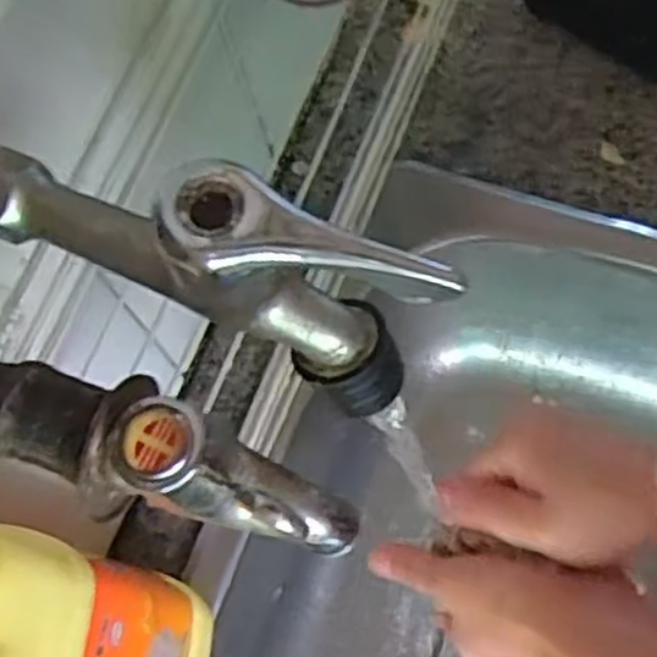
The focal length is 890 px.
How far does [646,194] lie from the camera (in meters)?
0.556

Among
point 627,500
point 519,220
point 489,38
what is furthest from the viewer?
point 489,38

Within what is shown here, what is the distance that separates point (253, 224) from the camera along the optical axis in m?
0.198

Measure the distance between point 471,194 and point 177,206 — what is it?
0.391 m

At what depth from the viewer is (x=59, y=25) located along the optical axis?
36.6cm

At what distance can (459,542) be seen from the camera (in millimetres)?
407

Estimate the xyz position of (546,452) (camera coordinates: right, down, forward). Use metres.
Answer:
(0.094, 0.053, 0.374)

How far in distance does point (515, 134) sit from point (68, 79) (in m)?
0.304

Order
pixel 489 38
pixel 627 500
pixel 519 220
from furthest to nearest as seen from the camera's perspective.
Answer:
pixel 489 38
pixel 519 220
pixel 627 500

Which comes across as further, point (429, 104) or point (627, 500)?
point (429, 104)

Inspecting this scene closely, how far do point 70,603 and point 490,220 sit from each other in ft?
1.135

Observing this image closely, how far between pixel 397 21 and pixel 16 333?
1.236 feet

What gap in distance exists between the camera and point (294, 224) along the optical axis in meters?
0.199

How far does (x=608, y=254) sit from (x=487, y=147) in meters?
0.105

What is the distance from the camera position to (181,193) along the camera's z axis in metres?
0.204

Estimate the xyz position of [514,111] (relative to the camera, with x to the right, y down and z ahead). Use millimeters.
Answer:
(122, -140, 589)

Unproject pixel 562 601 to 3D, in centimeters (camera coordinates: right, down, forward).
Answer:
(9.8, 11.4, 35.5)

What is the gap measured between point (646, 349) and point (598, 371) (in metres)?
0.038

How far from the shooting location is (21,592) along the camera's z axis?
1.044 ft

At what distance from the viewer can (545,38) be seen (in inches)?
23.79

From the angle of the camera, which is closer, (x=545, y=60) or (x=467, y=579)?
(x=467, y=579)

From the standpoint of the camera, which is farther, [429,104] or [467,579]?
[429,104]

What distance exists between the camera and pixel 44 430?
25.4cm
